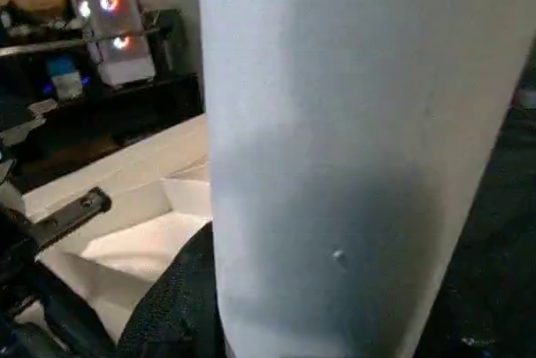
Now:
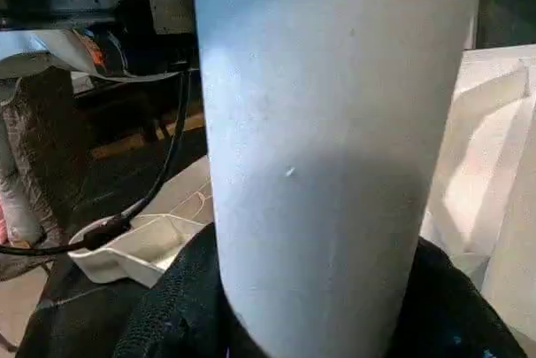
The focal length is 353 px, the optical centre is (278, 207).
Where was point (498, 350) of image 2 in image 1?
on the gripper
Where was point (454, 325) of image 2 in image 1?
on the gripper
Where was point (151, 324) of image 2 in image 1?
on the gripper
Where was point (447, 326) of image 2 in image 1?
on the gripper
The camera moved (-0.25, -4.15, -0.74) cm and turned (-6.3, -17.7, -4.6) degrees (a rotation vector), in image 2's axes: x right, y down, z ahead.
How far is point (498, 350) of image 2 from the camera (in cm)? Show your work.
Same point in image 1: it moves with the camera, so can't triangulate
Estimated depth ≈ 6.1 cm
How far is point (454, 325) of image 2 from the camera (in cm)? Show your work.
Same point in image 1: it moves with the camera, so can't triangulate
Estimated depth ≈ 6.8 cm
